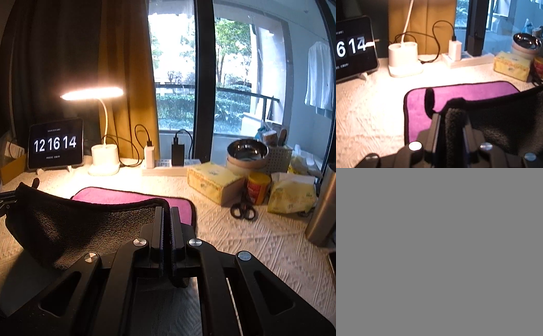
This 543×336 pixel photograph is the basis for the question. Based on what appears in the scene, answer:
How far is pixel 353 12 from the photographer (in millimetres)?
347

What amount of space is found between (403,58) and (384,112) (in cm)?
19.6

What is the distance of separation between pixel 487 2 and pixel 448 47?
0.960 feet

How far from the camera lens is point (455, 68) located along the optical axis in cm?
46.0

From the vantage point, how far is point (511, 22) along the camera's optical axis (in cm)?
201.9

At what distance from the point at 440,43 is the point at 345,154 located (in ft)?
1.441

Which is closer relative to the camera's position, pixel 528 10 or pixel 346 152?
pixel 346 152

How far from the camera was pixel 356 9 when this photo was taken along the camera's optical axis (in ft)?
1.141

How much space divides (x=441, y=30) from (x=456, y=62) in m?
0.125

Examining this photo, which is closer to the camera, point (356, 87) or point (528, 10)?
point (356, 87)

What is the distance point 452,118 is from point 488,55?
44.3 cm

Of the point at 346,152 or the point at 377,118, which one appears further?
the point at 377,118

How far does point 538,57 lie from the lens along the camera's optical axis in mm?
420

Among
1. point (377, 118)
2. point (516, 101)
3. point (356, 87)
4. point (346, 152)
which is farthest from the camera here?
point (356, 87)

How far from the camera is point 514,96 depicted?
0.155m

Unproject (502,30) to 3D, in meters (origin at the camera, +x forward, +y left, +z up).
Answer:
(2.033, -1.008, 0.867)

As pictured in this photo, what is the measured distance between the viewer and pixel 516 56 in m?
0.438

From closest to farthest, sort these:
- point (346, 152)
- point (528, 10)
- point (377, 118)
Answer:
1. point (346, 152)
2. point (377, 118)
3. point (528, 10)

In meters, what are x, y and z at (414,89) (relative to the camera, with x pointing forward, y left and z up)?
(0.354, 0.063, -0.012)

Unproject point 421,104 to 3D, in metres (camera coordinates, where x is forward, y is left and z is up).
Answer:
(0.307, 0.038, -0.044)

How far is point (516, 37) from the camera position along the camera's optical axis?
1.569 feet

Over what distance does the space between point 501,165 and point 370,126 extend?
254 millimetres

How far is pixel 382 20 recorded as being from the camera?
16.56 inches
